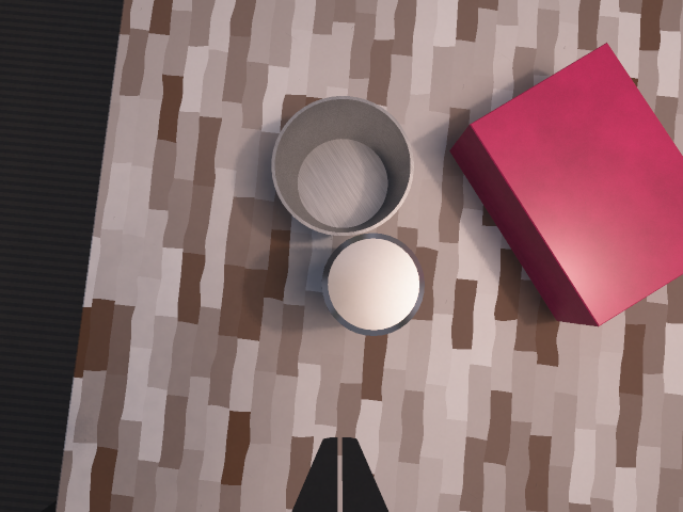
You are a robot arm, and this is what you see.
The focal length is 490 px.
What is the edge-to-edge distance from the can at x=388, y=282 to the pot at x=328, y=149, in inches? Roughly 0.2 inches.
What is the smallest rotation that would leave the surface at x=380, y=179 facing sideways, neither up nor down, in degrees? Roughly 90°.
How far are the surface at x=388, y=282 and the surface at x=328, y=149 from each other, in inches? Roughly 6.7 inches.
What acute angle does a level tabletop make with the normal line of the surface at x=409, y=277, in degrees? Roughly 90°.
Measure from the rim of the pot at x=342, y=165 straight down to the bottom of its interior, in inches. Roughly 2.4 inches.
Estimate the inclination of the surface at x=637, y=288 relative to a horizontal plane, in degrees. Roughly 0°.
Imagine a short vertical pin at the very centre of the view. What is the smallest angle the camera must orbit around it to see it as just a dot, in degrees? Roughly 4°.
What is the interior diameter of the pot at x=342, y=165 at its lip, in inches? Roughly 4.0 inches.
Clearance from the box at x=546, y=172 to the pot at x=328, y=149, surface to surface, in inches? Roughly 1.8 inches.
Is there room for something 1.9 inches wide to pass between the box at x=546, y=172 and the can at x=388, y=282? Yes.
